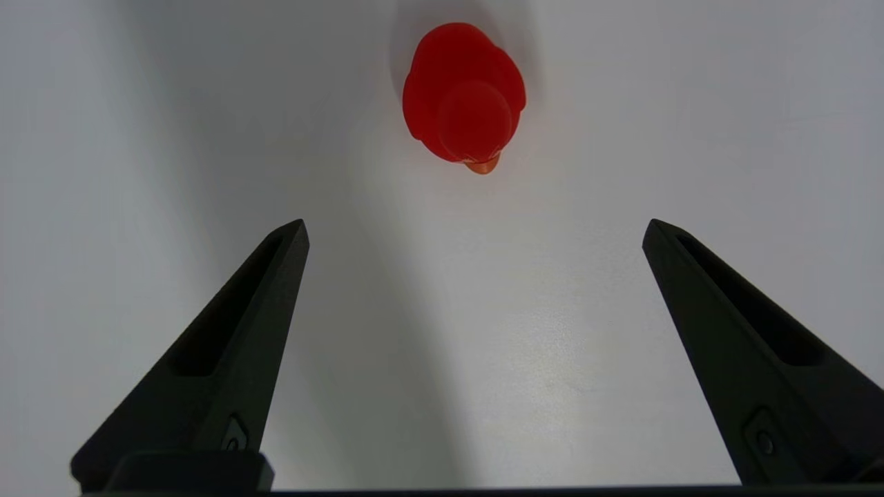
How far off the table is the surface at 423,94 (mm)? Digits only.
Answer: 31
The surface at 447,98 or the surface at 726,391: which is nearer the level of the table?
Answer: surface at 447,98
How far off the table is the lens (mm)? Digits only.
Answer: 197
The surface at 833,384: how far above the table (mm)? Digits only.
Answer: 135
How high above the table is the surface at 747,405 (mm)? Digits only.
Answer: 127
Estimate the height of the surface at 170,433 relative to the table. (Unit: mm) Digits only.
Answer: 141
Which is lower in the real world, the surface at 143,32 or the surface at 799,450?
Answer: surface at 143,32
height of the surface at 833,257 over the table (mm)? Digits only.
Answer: 0
